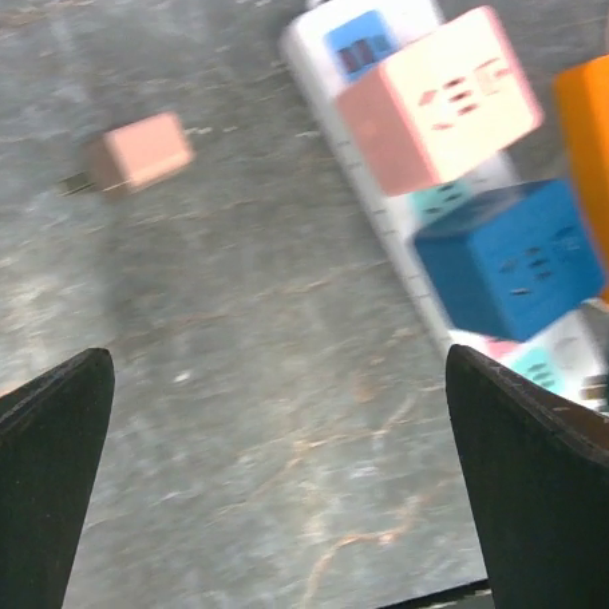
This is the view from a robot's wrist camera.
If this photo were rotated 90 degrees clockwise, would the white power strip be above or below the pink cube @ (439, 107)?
Below

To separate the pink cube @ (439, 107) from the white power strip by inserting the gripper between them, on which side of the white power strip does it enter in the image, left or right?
Left

